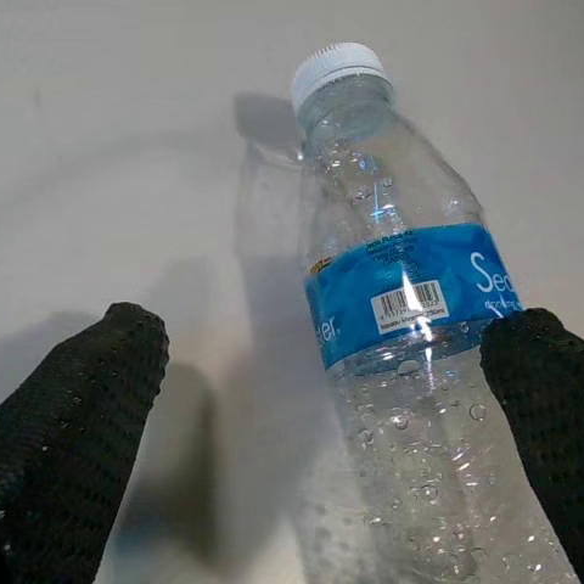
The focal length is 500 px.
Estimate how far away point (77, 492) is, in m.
0.063
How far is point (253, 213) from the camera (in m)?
0.161
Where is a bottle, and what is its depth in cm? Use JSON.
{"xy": [408, 280], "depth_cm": 11.3}
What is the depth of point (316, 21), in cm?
21.4
